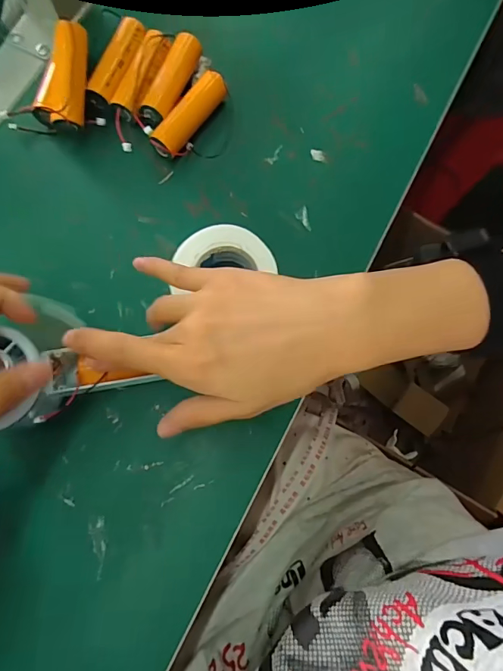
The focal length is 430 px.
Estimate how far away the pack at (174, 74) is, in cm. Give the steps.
Edge pixels: (193, 35), (146, 125)
Physical size ≈ 7.7 cm
Size in pixels = √((193 - 146)² + (125 - 35)²) = 102 px
Distance from the camera = focal length × physical size / size in pixels = 430 × 7.7 / 102 = 32.5 cm
